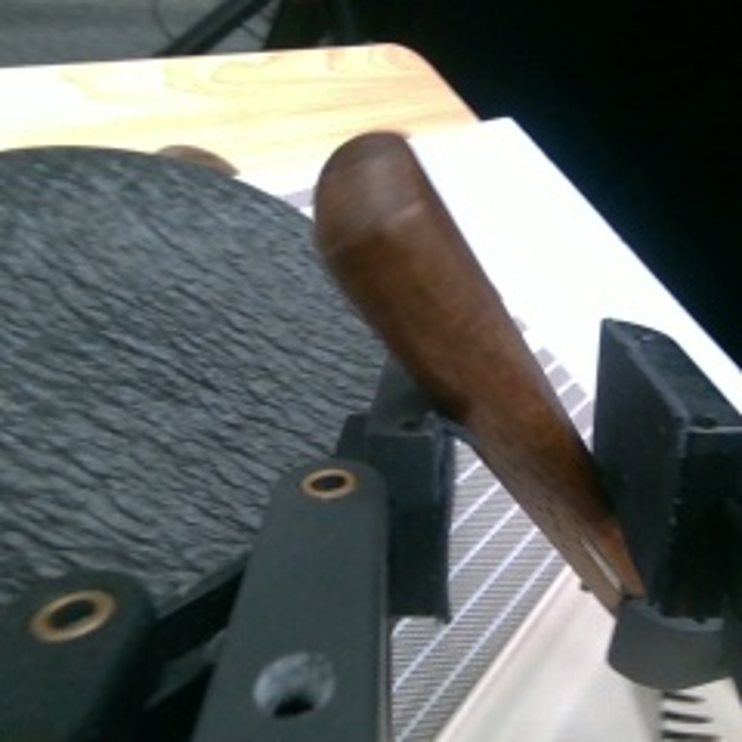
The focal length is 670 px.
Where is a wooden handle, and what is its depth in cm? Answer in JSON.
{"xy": [391, 242], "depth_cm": 7.2}
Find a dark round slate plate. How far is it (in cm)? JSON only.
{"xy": [91, 350], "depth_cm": 22.3}
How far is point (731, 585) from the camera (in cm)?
8.1
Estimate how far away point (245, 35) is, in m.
1.44
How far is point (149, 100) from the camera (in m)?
0.34
